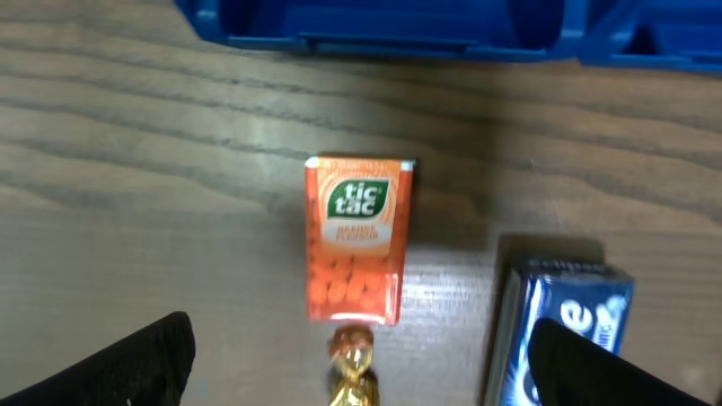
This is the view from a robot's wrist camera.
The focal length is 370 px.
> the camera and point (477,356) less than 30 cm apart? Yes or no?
yes
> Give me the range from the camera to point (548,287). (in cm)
Approximately 12.6 cm.
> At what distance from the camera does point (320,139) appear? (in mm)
141 mm or so.
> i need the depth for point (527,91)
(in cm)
It's about 13.5 cm away.
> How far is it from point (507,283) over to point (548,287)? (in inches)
Approximately 0.8 in.
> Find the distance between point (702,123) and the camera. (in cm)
Looks like 13.5 cm.
